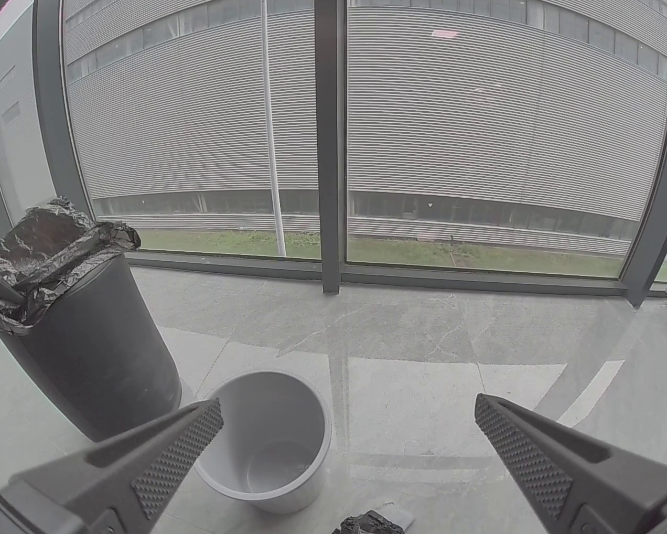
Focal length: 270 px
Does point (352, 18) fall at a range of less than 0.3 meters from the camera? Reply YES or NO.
NO

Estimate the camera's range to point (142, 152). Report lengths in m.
about 0.996 meters

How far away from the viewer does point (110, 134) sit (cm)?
about 96.5 centimeters

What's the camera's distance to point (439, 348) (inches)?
about 29.9 inches

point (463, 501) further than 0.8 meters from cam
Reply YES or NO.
NO

